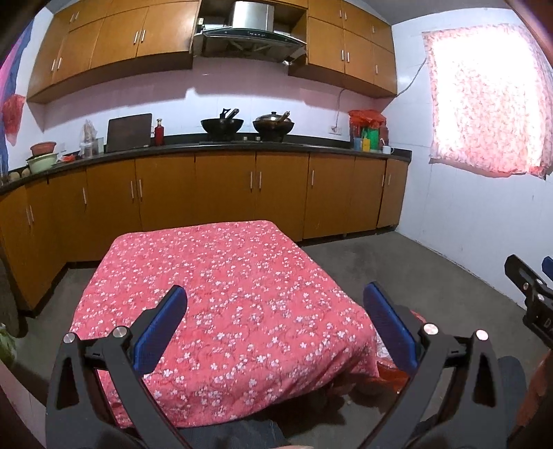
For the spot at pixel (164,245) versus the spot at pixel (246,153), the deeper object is the spot at pixel (246,153).
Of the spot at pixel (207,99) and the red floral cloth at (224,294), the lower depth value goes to the red floral cloth at (224,294).
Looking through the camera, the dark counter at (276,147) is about 1.3 metres away.
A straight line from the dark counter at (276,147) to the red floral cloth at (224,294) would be 1.1 metres long.
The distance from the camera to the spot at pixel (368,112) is 1.9 metres.
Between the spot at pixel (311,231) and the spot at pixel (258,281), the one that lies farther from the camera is the spot at pixel (311,231).
